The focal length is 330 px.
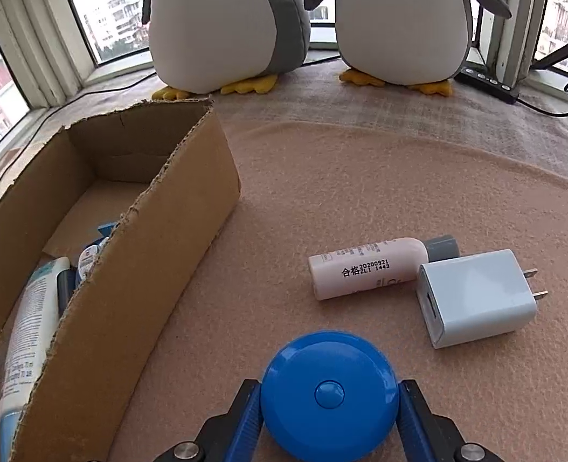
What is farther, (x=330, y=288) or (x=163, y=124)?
(x=163, y=124)

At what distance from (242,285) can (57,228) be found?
0.183m

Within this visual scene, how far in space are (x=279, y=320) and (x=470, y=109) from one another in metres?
0.246

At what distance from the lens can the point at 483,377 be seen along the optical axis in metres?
0.114

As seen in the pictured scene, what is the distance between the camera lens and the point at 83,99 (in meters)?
0.482

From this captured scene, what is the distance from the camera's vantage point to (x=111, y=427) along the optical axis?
12.0 centimetres

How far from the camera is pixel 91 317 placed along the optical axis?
104 mm

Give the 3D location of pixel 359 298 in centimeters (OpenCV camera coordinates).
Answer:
(3.5, 3.1, 15.0)

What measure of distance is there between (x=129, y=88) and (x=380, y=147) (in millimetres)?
399

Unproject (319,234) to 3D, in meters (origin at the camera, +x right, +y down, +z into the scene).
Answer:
(0.019, 0.002, 0.179)

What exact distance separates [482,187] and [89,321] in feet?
0.721

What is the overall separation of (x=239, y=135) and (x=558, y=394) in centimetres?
26.9

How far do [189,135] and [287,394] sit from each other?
114 mm

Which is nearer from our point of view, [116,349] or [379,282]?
[116,349]

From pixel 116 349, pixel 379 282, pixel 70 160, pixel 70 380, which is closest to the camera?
pixel 70 380

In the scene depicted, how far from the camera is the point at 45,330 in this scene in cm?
14.1

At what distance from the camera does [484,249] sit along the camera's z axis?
0.509 feet

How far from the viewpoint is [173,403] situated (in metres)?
0.133

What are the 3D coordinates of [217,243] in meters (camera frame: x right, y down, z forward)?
(-0.038, 0.006, 0.188)

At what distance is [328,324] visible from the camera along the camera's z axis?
145 mm

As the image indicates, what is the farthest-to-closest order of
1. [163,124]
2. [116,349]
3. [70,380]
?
[163,124]
[116,349]
[70,380]

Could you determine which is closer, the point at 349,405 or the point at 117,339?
the point at 349,405

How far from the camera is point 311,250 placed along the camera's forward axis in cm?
17.3
